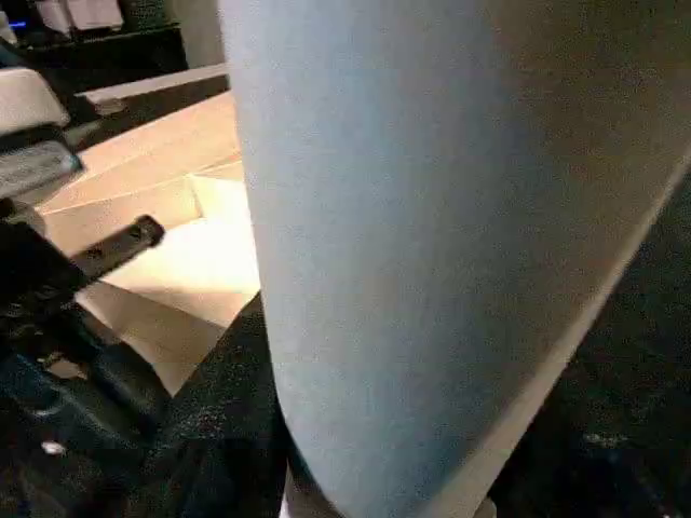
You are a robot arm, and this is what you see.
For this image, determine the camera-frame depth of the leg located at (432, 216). The depth is 0.044 meters.
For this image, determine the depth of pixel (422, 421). The depth is 0.061 meters.
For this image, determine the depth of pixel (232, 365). The depth is 0.082 meters.
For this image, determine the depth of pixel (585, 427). The depth is 0.071 meters.
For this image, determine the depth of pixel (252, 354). The depth is 0.085 meters.
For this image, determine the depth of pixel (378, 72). The depth is 0.039 meters.
